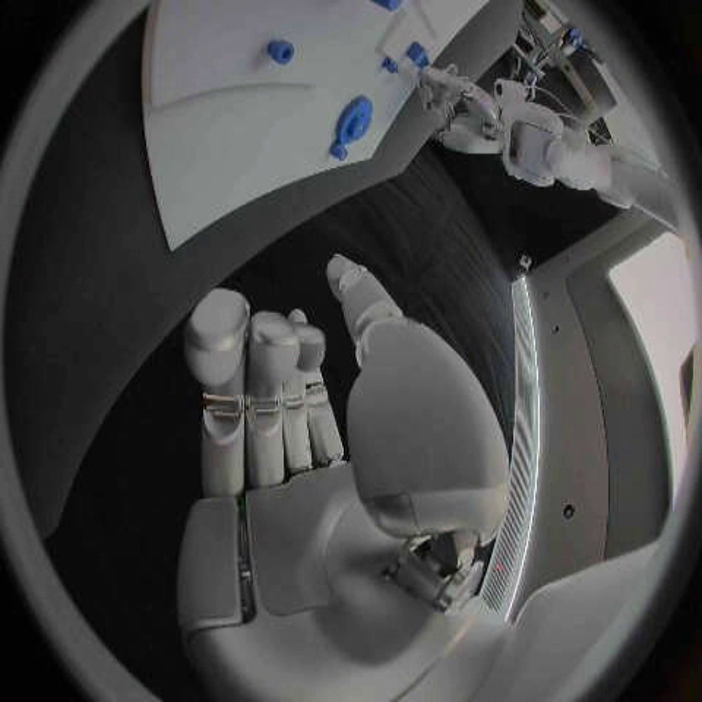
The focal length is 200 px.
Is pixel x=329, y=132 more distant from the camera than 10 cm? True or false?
True
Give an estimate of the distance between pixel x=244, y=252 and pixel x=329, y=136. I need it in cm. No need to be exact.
18
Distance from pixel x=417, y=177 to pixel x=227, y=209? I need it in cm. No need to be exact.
189
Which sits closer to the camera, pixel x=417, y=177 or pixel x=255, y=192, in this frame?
pixel x=255, y=192
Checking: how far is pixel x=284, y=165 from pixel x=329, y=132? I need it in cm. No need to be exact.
7
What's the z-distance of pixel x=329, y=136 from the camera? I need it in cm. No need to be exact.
20
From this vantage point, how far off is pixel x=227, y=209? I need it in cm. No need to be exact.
16
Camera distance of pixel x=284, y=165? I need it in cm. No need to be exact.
18
